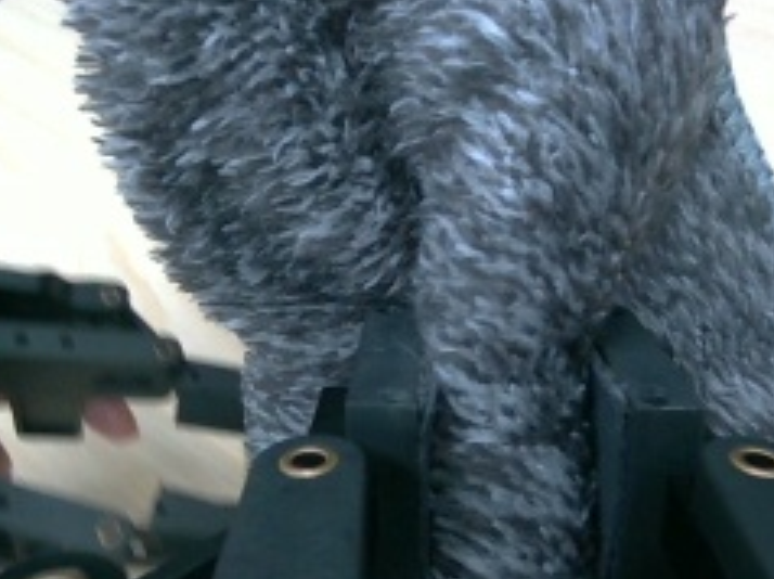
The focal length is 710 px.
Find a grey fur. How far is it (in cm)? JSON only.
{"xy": [447, 121], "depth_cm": 8.2}
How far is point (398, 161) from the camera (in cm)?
8.8
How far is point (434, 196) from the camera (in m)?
0.08
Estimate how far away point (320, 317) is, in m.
0.10
